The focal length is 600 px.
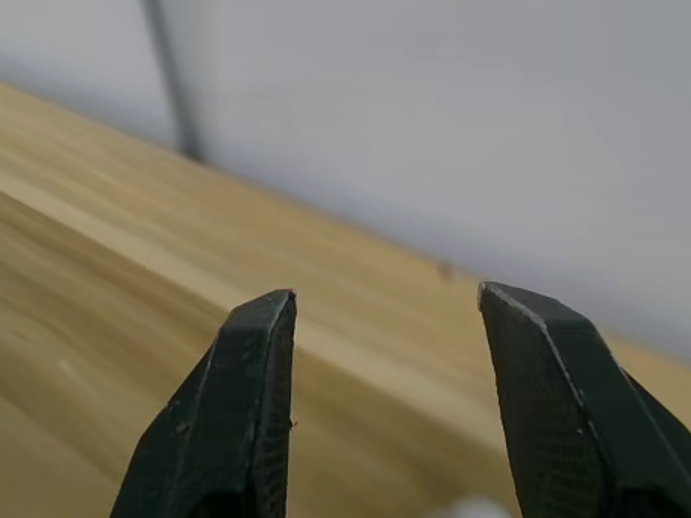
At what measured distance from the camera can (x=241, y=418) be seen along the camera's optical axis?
0.215ft

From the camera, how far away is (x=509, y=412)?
0.08 meters

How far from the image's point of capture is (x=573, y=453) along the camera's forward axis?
6.5 centimetres

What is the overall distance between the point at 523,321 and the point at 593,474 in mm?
24

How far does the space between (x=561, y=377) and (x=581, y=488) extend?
0.01 meters

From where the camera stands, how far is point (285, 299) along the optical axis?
0.09m

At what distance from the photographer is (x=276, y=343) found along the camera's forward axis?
3.09 inches

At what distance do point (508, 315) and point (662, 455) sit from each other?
2.8 cm

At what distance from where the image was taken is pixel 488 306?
9.3 cm

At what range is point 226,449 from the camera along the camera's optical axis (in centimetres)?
6.2

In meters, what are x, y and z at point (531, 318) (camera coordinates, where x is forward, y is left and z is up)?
(0.080, -0.025, -0.008)

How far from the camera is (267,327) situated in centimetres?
7.9

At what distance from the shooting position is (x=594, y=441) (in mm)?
62

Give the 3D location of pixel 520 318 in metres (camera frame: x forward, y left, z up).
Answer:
(0.082, -0.024, -0.008)

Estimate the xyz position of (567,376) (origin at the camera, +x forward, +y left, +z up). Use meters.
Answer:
(0.069, -0.026, -0.014)
